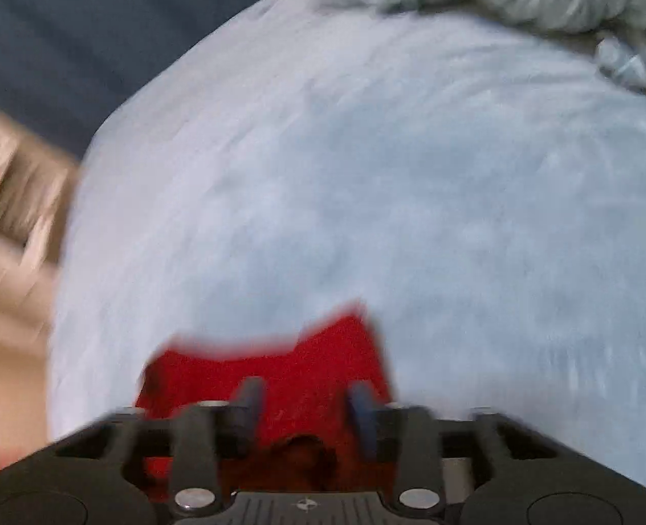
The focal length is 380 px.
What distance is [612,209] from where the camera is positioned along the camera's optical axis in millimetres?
277

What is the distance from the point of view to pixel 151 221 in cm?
62.1

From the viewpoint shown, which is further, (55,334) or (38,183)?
(38,183)

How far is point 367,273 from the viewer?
37.0cm

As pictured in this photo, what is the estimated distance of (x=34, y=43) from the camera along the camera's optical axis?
0.750m

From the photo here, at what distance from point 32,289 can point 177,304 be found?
76.2 centimetres

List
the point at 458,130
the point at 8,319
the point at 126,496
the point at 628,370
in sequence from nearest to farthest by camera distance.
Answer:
the point at 126,496 < the point at 628,370 < the point at 458,130 < the point at 8,319

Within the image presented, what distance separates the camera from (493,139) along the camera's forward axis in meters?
0.373

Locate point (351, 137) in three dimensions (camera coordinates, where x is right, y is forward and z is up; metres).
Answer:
(0.037, 0.475, 0.161)

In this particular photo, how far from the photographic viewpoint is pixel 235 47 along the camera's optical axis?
2.798ft

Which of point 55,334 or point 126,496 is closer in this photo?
point 126,496

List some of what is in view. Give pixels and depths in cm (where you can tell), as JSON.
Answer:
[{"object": "small red garment", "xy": [271, 364], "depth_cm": 33.2}, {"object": "light blue bed sheet", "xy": [413, 185], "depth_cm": 39.4}, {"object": "crumpled grey-green cloth", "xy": [591, 2]}]

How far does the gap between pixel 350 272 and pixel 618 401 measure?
0.905 feet

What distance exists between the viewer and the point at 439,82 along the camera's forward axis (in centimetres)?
45.3

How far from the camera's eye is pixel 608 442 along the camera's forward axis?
201 millimetres

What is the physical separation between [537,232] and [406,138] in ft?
0.640

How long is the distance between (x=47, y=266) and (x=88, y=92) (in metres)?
0.563

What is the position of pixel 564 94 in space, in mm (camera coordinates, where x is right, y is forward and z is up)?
(282, 353, 203)
